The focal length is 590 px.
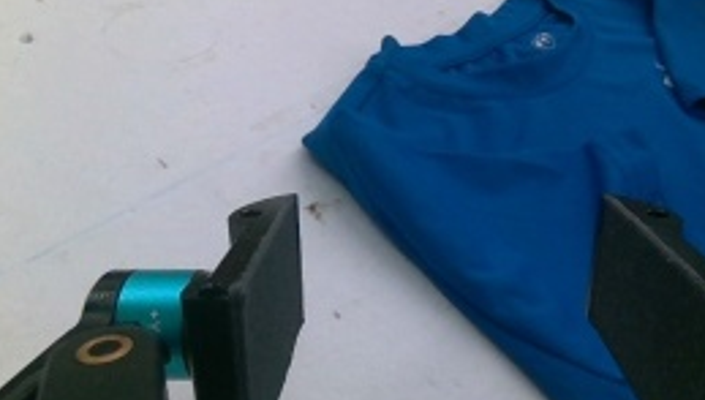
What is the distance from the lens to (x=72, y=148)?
222 millimetres

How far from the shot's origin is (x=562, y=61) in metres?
0.278

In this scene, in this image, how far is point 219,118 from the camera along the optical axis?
0.241 meters

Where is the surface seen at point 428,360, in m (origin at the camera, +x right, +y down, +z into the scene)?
(0.023, 0.048, 0.171)

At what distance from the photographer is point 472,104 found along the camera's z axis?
0.836 feet

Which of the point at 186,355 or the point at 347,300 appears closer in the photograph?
the point at 186,355

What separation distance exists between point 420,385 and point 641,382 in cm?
8.7

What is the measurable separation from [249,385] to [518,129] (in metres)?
0.197

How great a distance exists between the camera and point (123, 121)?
0.770ft

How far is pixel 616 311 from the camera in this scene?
9.5 cm

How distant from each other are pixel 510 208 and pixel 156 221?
123 millimetres

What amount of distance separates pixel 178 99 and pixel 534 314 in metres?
0.163

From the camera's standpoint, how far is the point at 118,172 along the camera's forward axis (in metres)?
0.215

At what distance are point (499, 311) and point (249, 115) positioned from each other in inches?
5.09

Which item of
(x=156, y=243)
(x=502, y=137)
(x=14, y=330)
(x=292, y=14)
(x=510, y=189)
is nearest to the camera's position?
(x=14, y=330)

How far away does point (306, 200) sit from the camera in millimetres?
213

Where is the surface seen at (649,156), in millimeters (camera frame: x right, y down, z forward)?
(124, -18, 239)

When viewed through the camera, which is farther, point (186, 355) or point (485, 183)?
point (485, 183)

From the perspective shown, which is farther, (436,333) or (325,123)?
(325,123)

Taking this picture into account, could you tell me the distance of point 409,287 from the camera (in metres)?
0.189

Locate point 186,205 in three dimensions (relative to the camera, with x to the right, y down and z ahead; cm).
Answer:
(-5.6, 0.2, 20.7)

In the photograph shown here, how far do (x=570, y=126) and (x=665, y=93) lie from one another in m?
0.064

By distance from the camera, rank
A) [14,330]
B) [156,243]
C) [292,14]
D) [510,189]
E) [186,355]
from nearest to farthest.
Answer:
[186,355], [14,330], [156,243], [510,189], [292,14]
